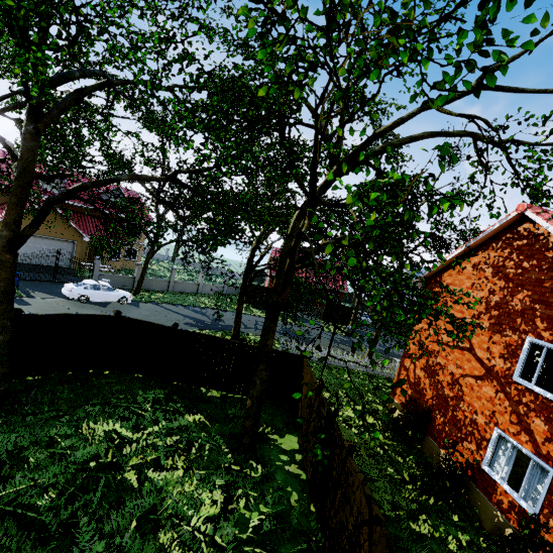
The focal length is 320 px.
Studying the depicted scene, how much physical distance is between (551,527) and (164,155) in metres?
18.3

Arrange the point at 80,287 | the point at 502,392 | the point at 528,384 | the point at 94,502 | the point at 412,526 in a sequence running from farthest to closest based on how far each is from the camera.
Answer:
1. the point at 80,287
2. the point at 502,392
3. the point at 528,384
4. the point at 412,526
5. the point at 94,502

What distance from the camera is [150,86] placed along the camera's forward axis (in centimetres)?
840

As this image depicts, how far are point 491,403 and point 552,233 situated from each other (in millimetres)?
5535

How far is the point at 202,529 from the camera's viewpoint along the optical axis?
703cm

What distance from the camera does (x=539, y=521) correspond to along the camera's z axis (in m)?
7.92

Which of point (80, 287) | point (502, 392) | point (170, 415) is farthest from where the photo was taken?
point (80, 287)

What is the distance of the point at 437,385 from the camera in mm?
13068

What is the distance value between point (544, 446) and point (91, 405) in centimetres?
1360

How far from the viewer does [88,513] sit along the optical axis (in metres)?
6.76

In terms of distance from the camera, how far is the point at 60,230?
94.8 feet

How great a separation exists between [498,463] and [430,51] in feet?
37.7

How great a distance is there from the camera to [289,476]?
960 centimetres

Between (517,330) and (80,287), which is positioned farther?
(80,287)

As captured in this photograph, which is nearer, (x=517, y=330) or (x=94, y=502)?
(x=94, y=502)

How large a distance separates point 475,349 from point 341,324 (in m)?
26.1

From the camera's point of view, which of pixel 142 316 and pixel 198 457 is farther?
pixel 142 316

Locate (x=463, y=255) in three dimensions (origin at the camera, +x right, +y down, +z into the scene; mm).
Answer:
(7885, -834, 13600)

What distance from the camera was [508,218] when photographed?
37.1 ft

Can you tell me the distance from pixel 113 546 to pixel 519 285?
517 inches

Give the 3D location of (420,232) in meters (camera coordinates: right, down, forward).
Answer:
(2.17, -0.65, 4.89)

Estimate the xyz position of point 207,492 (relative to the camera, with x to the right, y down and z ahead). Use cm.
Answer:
(-183, 574, 828)

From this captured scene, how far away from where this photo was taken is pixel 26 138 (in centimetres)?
947
